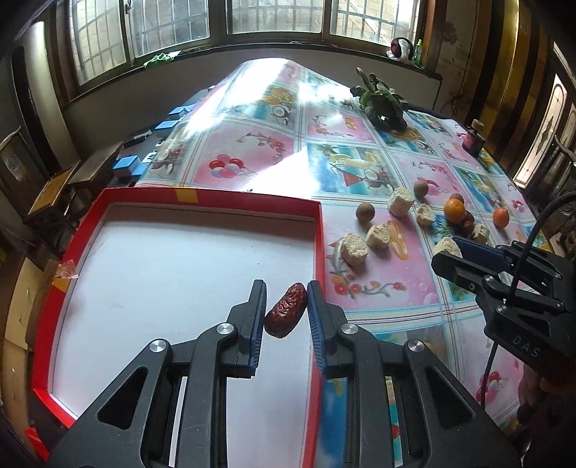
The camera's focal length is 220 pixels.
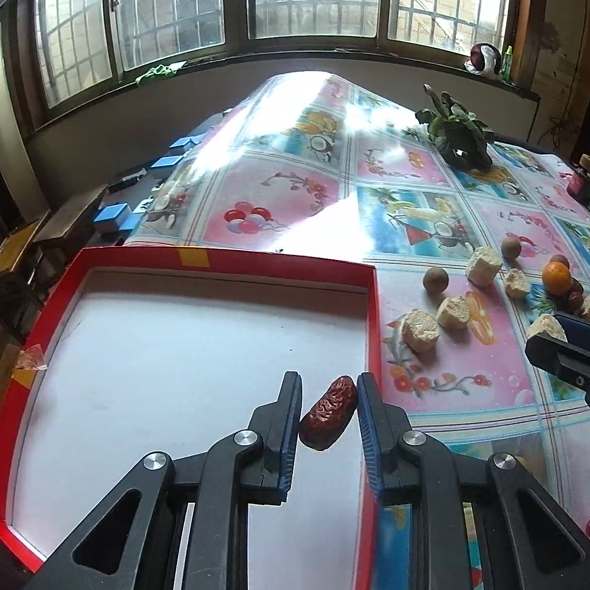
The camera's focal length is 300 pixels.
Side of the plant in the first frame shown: right.
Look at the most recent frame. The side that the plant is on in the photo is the right.
